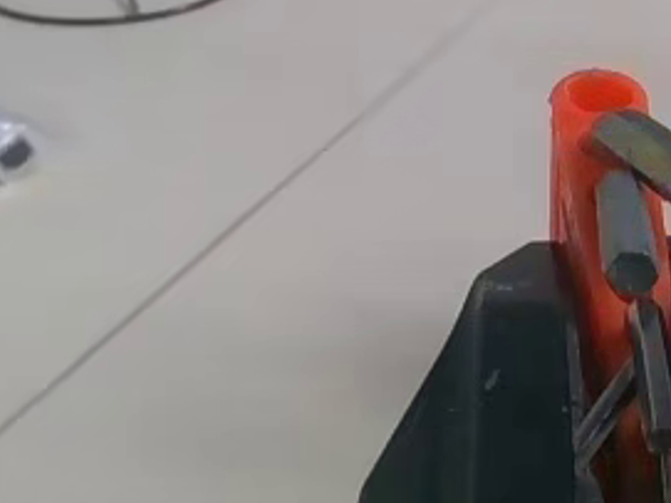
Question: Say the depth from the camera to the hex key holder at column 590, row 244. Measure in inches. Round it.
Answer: The camera is 3 in from the hex key holder at column 590, row 244.

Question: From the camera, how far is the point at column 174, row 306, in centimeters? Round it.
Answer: Looks like 34 cm.

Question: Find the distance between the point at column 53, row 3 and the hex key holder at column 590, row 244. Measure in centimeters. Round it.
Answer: Somewhere around 54 cm.

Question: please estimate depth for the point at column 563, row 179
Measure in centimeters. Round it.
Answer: The camera is 9 cm from the point at column 563, row 179.

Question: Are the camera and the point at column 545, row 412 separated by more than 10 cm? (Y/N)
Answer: N.

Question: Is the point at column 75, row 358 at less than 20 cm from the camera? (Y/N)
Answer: N.

